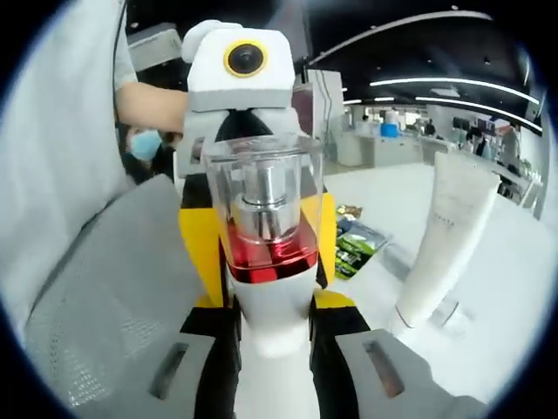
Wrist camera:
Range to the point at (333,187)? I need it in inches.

23.1 in.

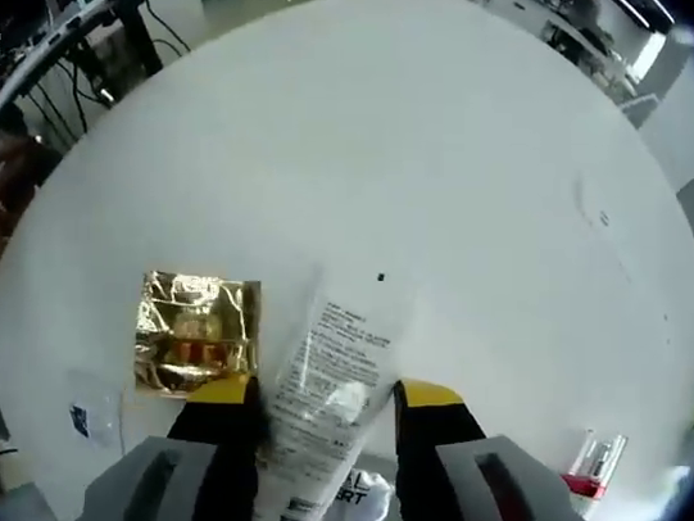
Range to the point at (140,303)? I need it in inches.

4.8 in.

